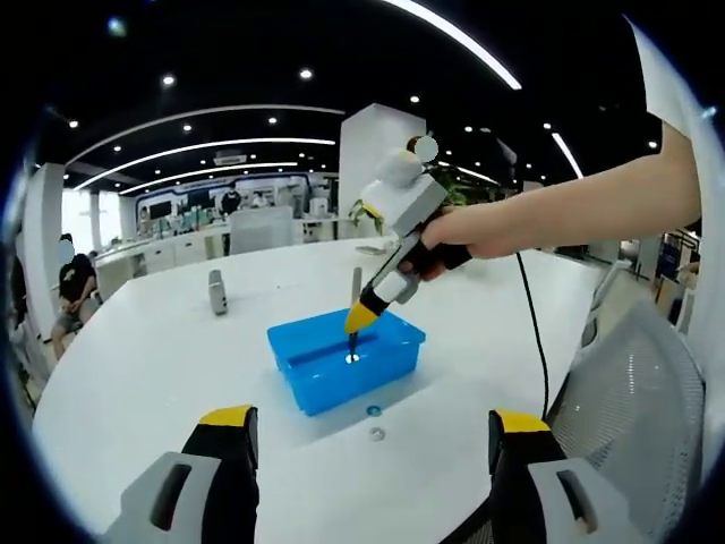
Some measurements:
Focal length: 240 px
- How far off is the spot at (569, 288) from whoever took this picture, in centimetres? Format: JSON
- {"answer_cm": 65.4}
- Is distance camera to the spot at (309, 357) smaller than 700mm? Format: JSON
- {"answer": true}
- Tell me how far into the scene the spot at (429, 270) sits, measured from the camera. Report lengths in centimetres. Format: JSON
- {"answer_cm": 24.8}
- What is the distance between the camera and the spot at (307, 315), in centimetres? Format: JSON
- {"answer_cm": 44.3}
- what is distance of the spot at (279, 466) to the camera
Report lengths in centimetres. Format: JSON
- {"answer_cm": 16.1}
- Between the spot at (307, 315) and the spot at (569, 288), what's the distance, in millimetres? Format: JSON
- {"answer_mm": 855}
